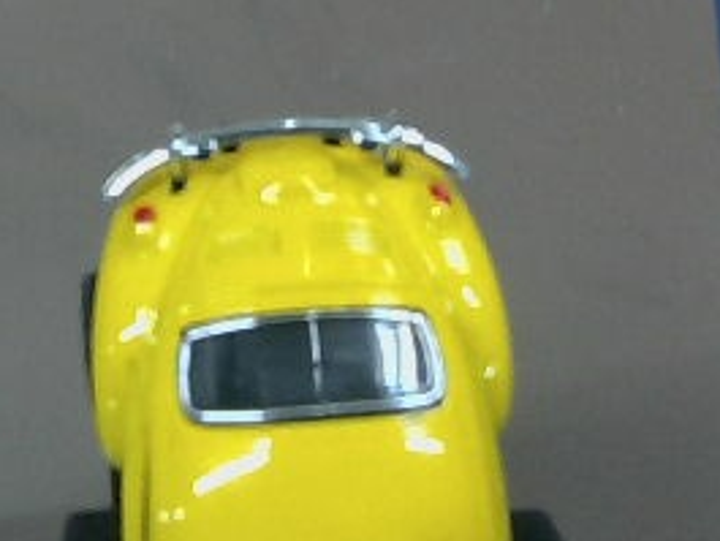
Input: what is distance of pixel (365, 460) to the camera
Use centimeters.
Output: About 12.9 cm.
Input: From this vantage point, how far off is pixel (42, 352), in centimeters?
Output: About 33.3 cm.
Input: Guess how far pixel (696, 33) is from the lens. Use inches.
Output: About 12.8 in.
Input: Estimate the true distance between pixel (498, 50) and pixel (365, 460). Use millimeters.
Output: About 209 mm.
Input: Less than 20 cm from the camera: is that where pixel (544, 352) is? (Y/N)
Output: N.
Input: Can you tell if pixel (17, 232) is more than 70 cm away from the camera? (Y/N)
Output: N.
